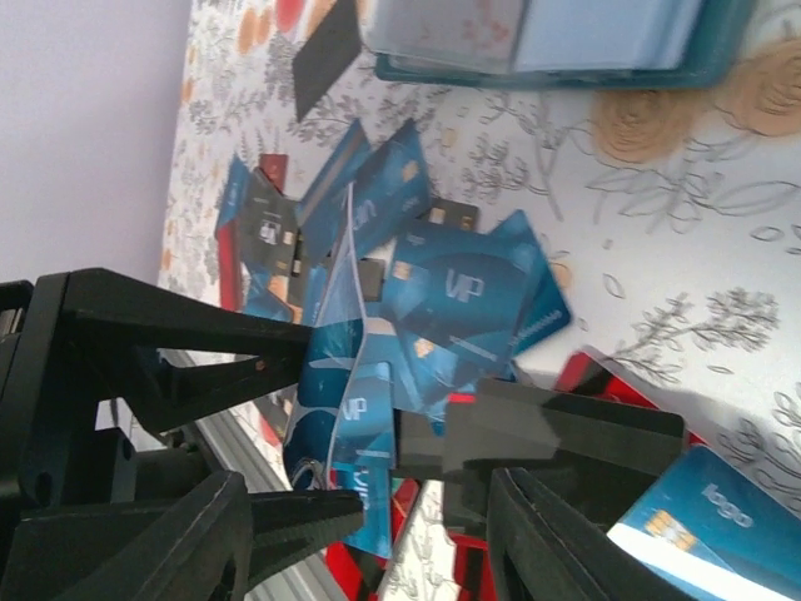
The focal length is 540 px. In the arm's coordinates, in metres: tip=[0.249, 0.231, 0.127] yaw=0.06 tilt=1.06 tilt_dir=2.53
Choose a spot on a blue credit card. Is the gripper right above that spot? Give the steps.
Blue credit card: pixel (711, 532)
Where the gripper would land: (677, 448)
Error right in the image: about 0.008 m
Error up in the image: about -0.021 m
Image right, in the arm's axes = (cos(yaw), sin(yaw)) = (cos(0.06), sin(0.06)) = (0.998, 0.060)
Image up, in the arm's axes = (-sin(yaw), cos(yaw)) = (-0.060, 0.998)
Move = error right * image right + error up * image up = 0.008 * (0.998, 0.060) + (-0.021) * (-0.060, 0.998) = (0.009, -0.020) m
New position = tip + move = (0.249, 0.231) + (0.009, -0.020) = (0.258, 0.211) m
Distance to move = sqrt(0.009^2 + (-0.020)^2) = 0.022 m
Lined up (within 0.02 m)? 0.022 >= 0.02, so no
